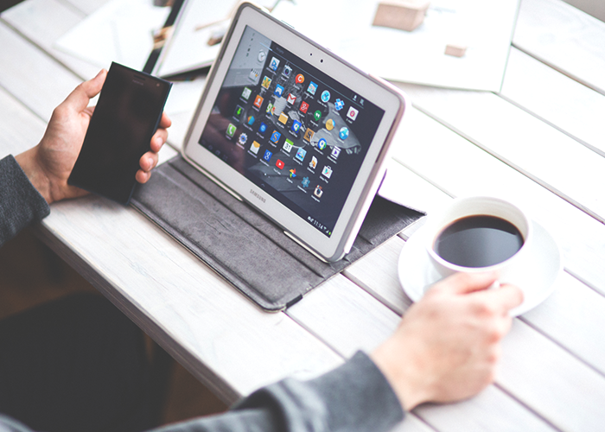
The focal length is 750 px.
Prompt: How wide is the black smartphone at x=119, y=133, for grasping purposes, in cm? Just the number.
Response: 6.1

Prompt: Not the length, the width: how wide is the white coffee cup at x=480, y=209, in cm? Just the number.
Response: 9.1

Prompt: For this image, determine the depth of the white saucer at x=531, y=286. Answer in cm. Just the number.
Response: 64.9

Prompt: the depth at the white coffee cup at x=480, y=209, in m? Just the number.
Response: 0.650

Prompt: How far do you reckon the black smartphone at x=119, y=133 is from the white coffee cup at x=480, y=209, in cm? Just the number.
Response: 35.2

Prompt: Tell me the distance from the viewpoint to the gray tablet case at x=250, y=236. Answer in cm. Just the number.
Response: 70.9

